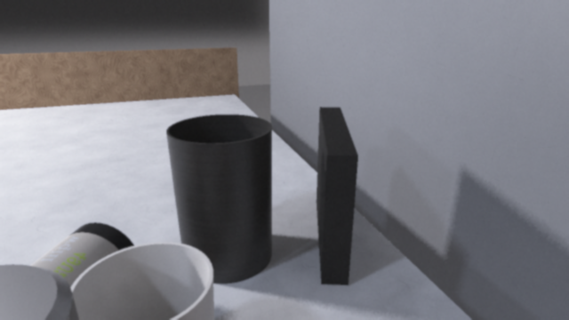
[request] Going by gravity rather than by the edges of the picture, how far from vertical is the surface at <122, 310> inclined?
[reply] 3 deg.
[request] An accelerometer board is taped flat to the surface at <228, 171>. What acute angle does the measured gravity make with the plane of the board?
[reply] 1 deg.
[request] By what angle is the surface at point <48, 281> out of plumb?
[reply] 89 deg.
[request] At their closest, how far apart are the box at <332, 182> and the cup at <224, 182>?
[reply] 4.3 cm.
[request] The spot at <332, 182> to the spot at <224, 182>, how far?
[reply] 8.1 cm.
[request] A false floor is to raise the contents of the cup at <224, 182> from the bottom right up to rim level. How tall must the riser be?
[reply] 12.0 cm.
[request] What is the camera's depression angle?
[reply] 22 deg.
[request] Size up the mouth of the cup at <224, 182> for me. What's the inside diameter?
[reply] 8.2 cm.
